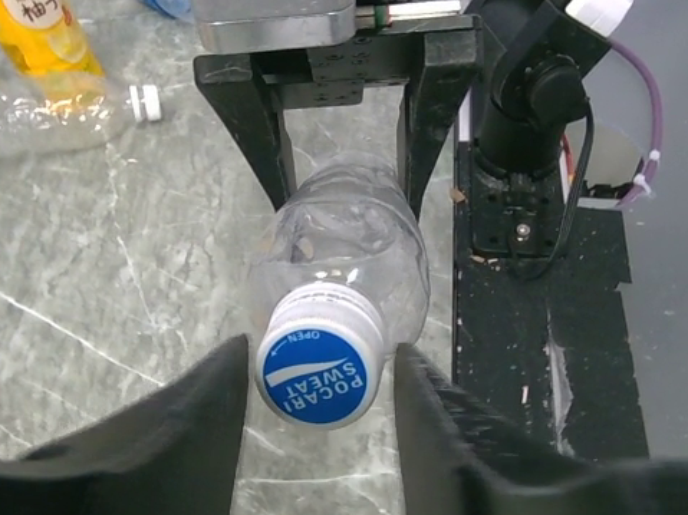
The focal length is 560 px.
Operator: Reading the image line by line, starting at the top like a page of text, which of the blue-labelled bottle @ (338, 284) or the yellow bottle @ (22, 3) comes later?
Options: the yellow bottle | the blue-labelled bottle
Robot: the blue-labelled bottle
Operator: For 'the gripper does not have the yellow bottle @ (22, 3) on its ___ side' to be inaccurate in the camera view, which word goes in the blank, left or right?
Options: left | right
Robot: left
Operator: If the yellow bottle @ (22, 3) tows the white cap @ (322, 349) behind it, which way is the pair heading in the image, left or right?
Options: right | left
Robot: left
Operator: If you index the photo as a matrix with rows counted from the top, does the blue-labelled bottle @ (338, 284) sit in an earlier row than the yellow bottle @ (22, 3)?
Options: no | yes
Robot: no
